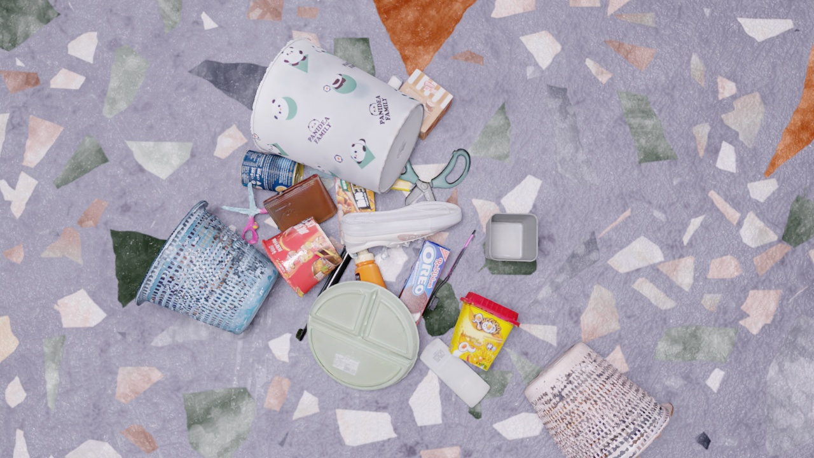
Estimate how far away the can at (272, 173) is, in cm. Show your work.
Endpoints: (241, 166), (301, 178)
Actual span ≈ 12.3 cm
Span in pixels = √((301 − 241)² + (178 − 166)²) = 61 px
Focal length ≈ 580 px
Distance = focal length × actual span / span in pixels = 580 × 12.3 / 61 = 117.0 cm
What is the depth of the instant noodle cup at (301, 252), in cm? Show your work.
Endpoints: (285, 229), (320, 281)
Actual span ≈ 12.0 cm
Span in pixels = √((320 − 285)² + (281 − 229)²) = 63 px
Distance = focal length × actual span / span in pixels = 580 × 12.0 / 63 = 110.5 cm
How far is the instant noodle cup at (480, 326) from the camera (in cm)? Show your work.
Endpoints: (494, 302), (466, 361)
Actual span ≈ 12.8 cm
Span in pixels = √((494 − 466)² + (361 − 302)²) = 65 px
Distance = focal length × actual span / span in pixels = 580 × 12.8 / 65 = 114.2 cm
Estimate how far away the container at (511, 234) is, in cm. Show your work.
Endpoints: (485, 237), (538, 237)
Actual span ≈ 10.4 cm
Span in pixels = 538 − 485 = 53 px
Distance = focal length × actual span / span in pixels = 580 × 10.4 / 53 = 113.8 cm
